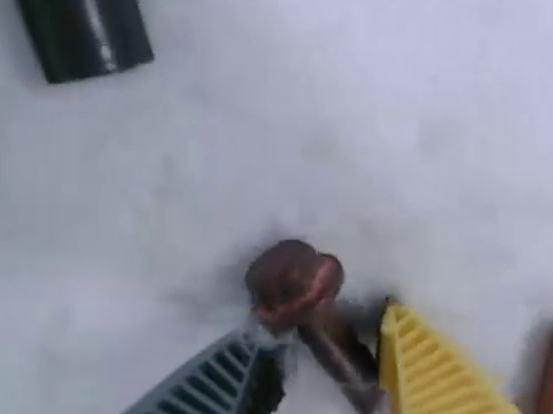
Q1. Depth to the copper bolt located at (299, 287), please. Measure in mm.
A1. 110 mm.

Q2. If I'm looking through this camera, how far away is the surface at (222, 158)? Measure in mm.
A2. 116 mm.

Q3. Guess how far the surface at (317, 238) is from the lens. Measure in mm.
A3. 121 mm.

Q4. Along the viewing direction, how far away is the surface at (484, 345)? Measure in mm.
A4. 128 mm.

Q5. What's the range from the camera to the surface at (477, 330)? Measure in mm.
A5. 127 mm.

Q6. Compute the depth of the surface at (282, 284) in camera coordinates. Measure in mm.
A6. 111 mm.

